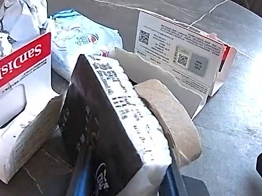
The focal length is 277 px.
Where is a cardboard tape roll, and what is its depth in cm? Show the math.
Location: (172, 120)
Opposite edges: (149, 79), (195, 160)
Span in pixels = sqrt((195 - 149)**2 + (160 - 79)**2) = 93 px
True span ~ 5.1 cm
Depth = focal length * true span / span in pixels = 277 * 5.1 / 93 = 15.2 cm
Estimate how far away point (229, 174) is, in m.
0.156
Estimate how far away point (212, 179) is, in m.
0.152
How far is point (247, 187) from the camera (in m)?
0.149
